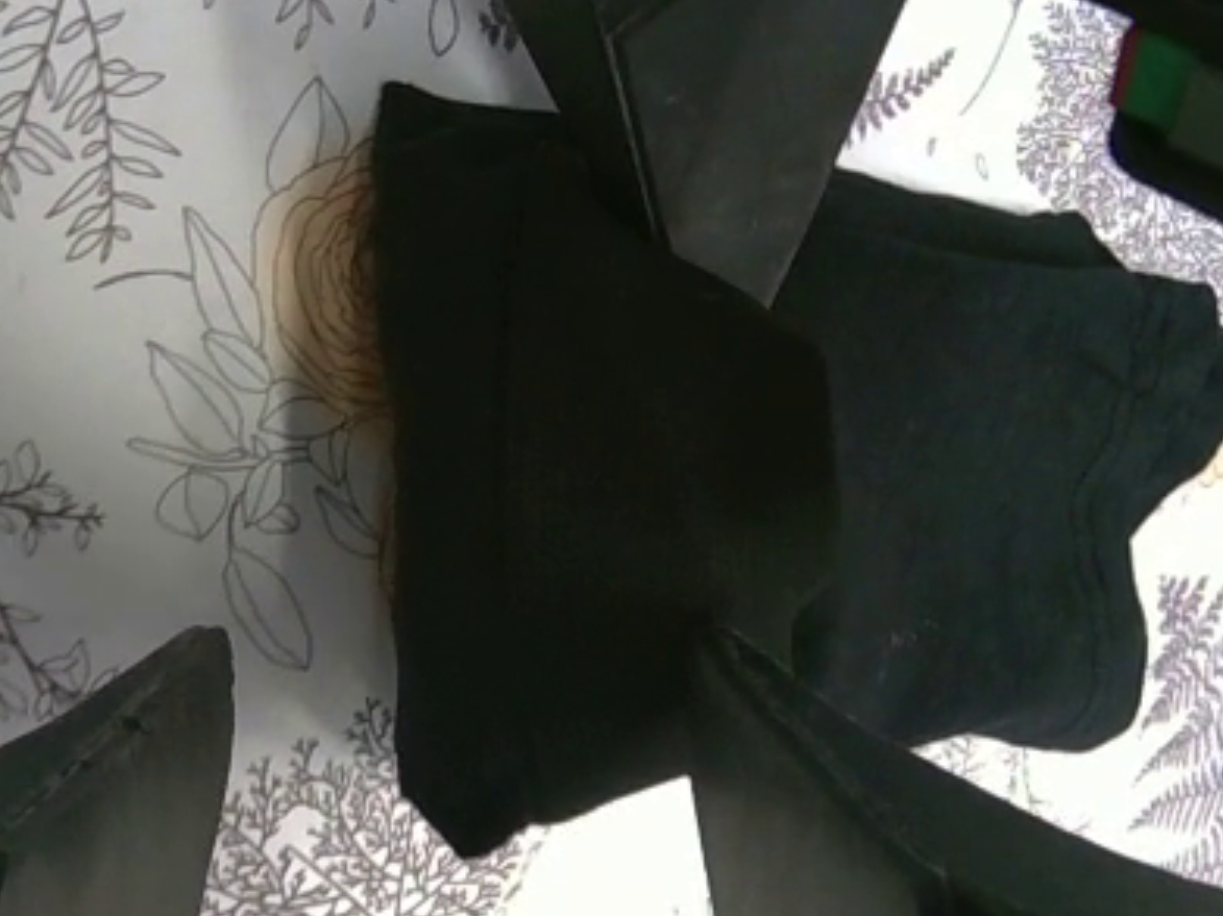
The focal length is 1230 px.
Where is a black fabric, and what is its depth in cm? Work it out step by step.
Location: (614, 467)
Opposite edges: (397, 470), (831, 449)
Apparent span = √((831 - 397)² + (470 - 449)²) = 435 px
Real span ≈ 5.5 cm
Depth = focal length × real span / apparent span = 1230 × 5.5 / 435 = 15.6 cm
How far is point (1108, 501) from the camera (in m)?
0.232
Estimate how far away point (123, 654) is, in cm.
15.9
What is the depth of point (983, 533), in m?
0.218
